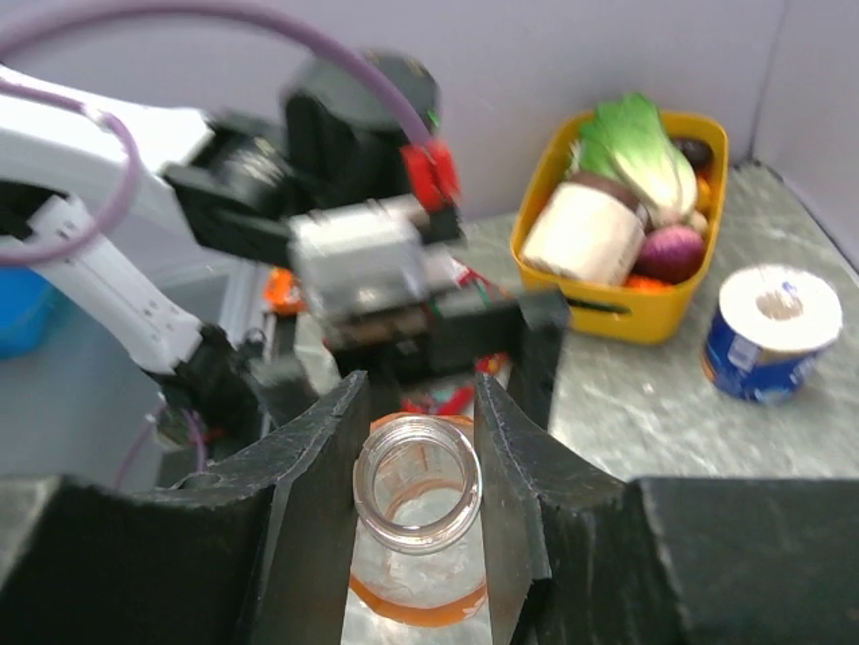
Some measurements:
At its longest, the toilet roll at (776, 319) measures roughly 14 centimetres.
